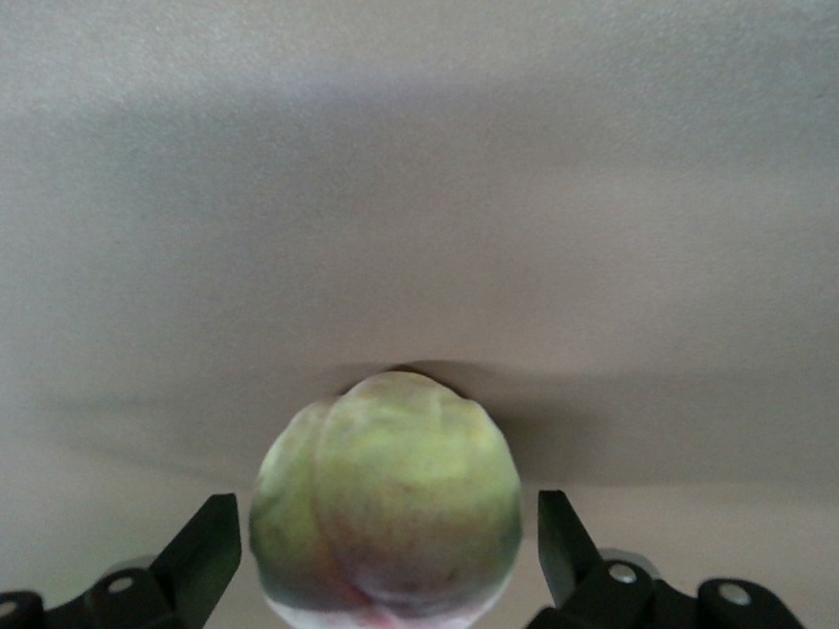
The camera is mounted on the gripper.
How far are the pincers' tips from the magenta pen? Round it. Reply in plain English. The camera can't see the magenta pen from here.
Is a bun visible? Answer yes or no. no
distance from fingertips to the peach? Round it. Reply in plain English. 4 centimetres in a straight line.
